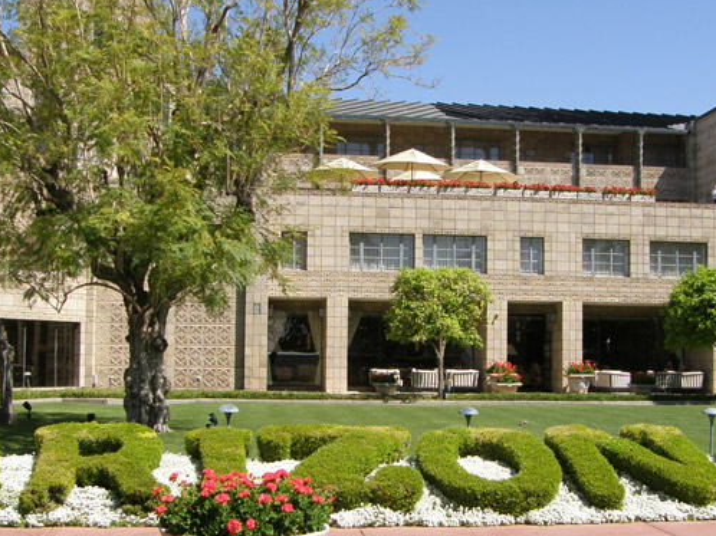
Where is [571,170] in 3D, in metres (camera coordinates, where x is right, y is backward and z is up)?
(10.50, -45.59, 4.79)

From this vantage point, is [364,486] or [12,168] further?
[12,168]

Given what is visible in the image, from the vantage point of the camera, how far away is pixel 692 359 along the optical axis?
36.0 metres

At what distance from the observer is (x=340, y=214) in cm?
3360

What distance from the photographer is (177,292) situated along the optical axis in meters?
16.7

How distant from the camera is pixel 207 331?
32463 millimetres

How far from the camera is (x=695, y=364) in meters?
35.8

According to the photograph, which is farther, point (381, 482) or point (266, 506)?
point (381, 482)

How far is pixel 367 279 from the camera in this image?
110ft

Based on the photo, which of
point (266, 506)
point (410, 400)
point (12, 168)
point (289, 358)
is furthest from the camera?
point (289, 358)

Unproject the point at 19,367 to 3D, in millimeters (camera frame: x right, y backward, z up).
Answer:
(-11225, -31074, -3309)

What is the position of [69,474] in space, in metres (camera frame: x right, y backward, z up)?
(-3.39, -10.95, -2.44)

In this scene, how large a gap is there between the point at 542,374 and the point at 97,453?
25813mm

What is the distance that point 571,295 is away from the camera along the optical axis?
34.5 m

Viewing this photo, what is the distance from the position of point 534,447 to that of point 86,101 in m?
8.62

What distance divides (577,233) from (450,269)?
19.6 feet

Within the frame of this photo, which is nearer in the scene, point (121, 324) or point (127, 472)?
point (127, 472)

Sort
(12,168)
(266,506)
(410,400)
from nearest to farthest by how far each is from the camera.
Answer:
(266,506), (12,168), (410,400)

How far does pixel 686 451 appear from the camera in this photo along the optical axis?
12411 mm

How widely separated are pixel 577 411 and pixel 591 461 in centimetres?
1290

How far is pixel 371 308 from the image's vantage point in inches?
1384

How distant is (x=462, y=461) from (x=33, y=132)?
8869 millimetres

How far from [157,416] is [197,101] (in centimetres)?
560
